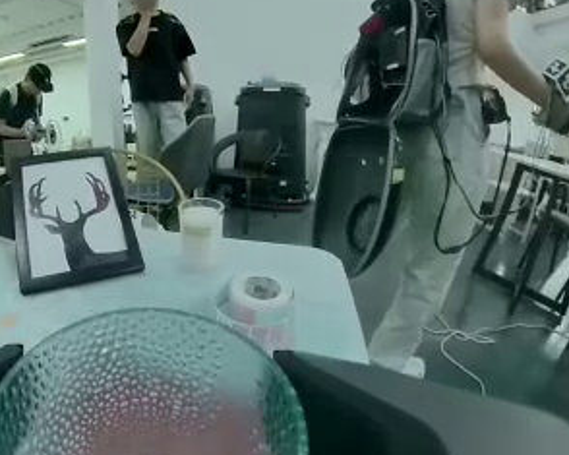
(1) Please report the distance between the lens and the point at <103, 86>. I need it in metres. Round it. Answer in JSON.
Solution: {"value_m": 1.98}
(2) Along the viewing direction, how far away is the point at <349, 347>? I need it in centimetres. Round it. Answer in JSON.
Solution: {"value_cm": 27}
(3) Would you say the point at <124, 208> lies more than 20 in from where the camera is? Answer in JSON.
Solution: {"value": false}
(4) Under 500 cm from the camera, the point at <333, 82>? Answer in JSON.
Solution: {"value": true}
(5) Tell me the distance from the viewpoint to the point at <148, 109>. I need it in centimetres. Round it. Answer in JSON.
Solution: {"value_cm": 170}
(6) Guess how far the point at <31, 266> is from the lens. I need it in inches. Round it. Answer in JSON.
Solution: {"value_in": 9}
